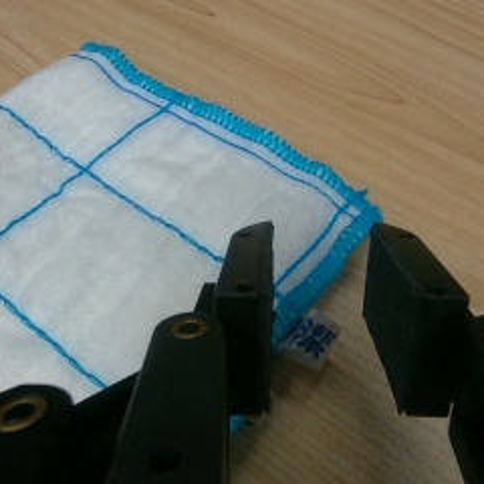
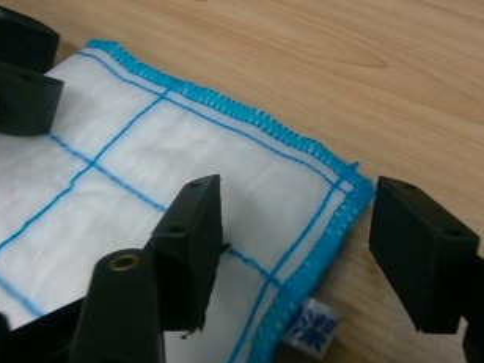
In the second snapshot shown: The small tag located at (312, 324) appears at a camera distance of 10 cm.
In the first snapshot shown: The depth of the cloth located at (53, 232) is 14 cm.
